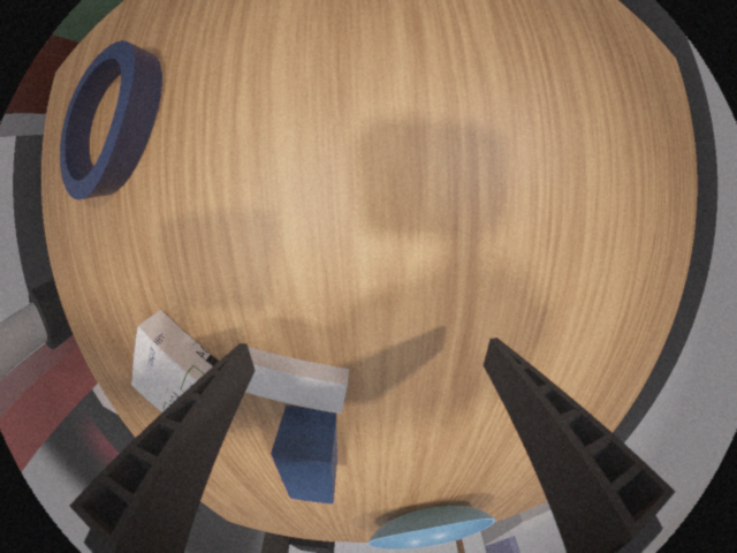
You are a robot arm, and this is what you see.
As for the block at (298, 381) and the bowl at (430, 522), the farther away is the bowl.
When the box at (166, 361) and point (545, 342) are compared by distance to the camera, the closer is the box at (166, 361).
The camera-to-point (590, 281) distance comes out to 112 millimetres.
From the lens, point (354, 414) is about 139 millimetres away.
